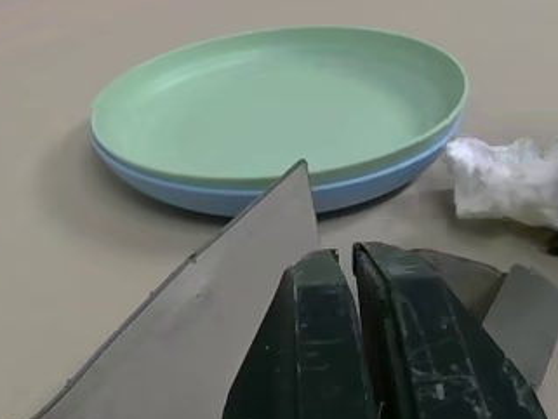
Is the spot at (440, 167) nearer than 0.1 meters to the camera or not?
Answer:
No.
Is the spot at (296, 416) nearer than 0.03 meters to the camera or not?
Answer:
No.
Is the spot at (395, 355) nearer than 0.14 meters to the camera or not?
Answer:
Yes.
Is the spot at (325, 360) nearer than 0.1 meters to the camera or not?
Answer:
Yes.
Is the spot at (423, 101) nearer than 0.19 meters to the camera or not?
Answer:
No.
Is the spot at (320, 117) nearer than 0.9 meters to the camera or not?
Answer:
Yes.
